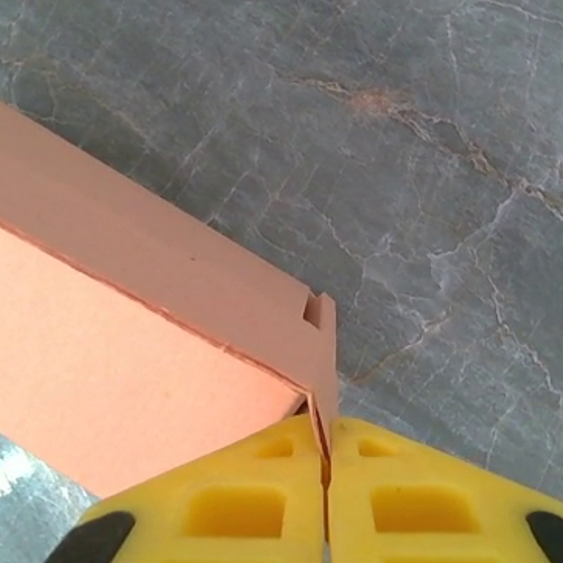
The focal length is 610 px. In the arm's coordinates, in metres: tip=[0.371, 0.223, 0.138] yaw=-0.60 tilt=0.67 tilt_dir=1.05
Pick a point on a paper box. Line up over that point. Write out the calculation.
Paper box: at (106, 330)
Spot straight below the gripper: (352, 390)
Offset right in the image ≈ -0.041 m
Offset up in the image ≈ 0.017 m
Image right, in the arm's axes = (cos(yaw), sin(yaw)) = (cos(-0.60), sin(-0.60)) = (0.825, -0.565)
Image up, in the arm's axes = (-sin(yaw), cos(yaw)) = (0.565, 0.825)
Move = offset right × image right + offset up × image up = -0.041 × (0.825, -0.565) + 0.017 × (0.565, 0.825) = (-0.024, 0.037) m
Target = tip + move = (0.371, 0.223) + (-0.024, 0.037) = (0.347, 0.260) m
Distance to move = √((-0.024)² + 0.037²) = 0.044 m
Lined up already (within 0.02 m)? 0.044 ≥ 0.02, so no
